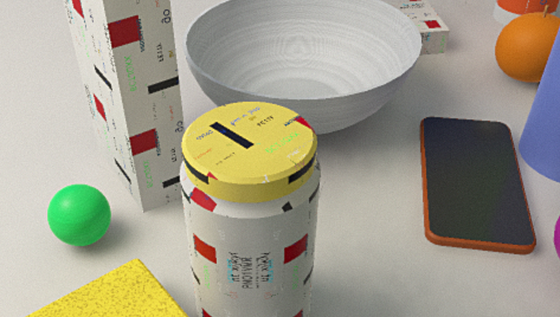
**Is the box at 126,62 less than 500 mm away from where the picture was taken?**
Yep

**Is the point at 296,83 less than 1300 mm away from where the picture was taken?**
Yep

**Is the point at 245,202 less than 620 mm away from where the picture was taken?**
Yep

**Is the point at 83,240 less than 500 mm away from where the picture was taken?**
Yep

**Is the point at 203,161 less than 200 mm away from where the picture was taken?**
Nope

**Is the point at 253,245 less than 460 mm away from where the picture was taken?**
Yep

